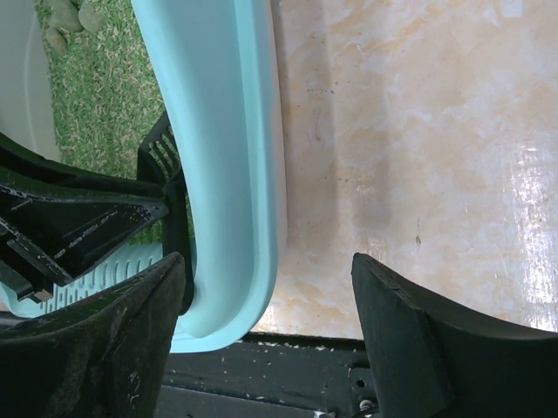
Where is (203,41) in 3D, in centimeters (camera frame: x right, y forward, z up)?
(-4.3, 19.4, 9.8)

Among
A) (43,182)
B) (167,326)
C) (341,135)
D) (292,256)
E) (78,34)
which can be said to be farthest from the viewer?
(78,34)

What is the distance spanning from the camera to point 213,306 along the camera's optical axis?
220 millimetres

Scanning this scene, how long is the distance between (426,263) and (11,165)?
0.968 feet

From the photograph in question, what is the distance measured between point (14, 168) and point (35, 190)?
3.0cm

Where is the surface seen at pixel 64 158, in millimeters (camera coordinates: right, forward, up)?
(-258, 407, 64)

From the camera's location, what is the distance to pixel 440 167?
25.8 cm

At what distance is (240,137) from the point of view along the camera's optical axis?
0.213 metres

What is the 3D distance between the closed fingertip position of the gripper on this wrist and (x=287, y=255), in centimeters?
17.3

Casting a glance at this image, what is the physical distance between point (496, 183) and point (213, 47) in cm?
21.4

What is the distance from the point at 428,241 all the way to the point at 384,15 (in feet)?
0.592

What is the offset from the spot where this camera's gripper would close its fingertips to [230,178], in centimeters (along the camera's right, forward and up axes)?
(-2.6, 6.1, 4.1)

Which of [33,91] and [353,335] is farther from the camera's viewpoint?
[33,91]

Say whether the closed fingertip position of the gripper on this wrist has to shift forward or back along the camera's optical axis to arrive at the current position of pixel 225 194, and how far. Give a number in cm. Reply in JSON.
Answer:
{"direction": "forward", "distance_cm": 6.0}

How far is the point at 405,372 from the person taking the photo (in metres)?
0.090

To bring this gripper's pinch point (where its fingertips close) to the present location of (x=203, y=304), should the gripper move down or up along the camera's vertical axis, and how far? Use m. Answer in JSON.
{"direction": "down", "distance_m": 0.039}

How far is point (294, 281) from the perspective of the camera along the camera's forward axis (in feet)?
1.051

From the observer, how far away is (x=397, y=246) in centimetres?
27.7

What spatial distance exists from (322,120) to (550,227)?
18.5 cm

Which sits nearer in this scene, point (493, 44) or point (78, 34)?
point (493, 44)

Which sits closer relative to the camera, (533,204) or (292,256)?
(533,204)

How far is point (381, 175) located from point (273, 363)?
0.209 meters

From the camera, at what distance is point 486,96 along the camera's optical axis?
0.790 feet

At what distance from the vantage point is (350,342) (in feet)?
0.996

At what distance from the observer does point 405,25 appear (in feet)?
0.847

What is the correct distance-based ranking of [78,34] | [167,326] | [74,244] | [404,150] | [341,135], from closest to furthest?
1. [167,326]
2. [74,244]
3. [404,150]
4. [341,135]
5. [78,34]

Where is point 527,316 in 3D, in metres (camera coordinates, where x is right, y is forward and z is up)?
(0.179, 0.243, -0.075)
